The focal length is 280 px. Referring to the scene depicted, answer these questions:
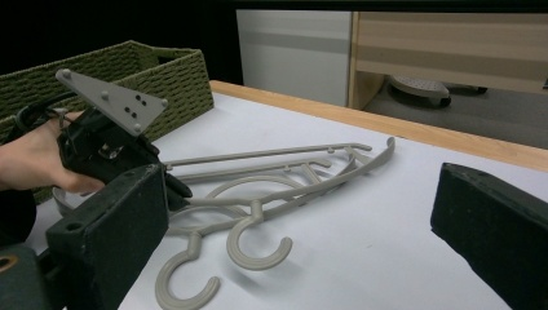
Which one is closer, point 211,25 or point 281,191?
point 281,191

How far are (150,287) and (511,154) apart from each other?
49.9cm

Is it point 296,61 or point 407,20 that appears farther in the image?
point 296,61

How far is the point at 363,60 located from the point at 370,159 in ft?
3.987

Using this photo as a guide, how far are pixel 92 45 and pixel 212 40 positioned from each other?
2.126 ft

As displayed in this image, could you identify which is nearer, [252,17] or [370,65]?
[370,65]

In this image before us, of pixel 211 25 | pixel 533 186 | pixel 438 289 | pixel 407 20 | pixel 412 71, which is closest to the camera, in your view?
pixel 438 289

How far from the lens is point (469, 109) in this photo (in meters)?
1.653

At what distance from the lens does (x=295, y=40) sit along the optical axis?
1591mm

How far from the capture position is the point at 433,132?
1.539ft

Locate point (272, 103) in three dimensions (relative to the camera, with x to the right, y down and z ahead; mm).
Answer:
(-3, -110, 613)

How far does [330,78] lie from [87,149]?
1496 millimetres

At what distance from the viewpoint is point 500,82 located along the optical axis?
1172 mm

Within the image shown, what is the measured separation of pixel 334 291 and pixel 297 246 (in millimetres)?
58

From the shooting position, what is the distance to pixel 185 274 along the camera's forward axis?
27.5cm

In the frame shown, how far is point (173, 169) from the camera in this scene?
42.3 cm

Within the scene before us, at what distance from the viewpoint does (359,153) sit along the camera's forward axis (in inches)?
16.31

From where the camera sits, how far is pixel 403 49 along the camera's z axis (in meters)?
1.320

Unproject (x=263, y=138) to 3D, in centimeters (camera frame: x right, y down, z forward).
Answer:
(-1.8, -2.7, 47.5)

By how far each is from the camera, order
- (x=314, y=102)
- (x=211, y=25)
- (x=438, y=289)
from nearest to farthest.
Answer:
1. (x=438, y=289)
2. (x=314, y=102)
3. (x=211, y=25)

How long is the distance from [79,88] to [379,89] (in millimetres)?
2002

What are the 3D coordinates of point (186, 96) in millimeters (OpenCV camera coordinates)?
(-165, -111, 533)

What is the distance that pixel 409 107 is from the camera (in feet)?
5.688

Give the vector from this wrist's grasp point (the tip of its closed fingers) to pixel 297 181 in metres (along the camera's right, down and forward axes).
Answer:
(0.024, 0.029, 0.266)

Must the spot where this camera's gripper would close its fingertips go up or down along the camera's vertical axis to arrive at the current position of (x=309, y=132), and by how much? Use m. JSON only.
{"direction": "up", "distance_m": 0.044}

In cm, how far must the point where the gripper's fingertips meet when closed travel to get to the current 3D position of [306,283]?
18.4

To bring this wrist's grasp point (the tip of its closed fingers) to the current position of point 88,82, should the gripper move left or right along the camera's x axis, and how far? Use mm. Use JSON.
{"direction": "left", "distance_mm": 153}
